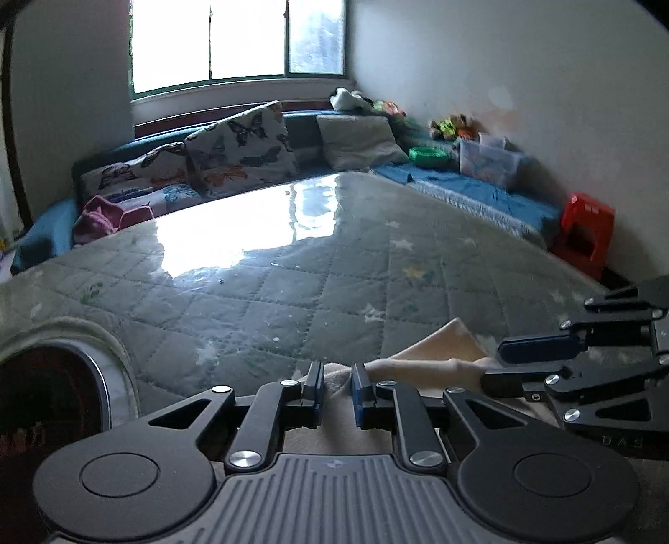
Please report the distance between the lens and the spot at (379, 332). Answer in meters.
about 0.229 m
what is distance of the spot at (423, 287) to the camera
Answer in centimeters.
about 27.5 cm
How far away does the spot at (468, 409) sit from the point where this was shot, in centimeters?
about 8.6 cm
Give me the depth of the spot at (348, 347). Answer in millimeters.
about 217 mm
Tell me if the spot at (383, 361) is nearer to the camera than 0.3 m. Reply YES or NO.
YES
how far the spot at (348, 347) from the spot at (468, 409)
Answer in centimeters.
about 13.5 cm
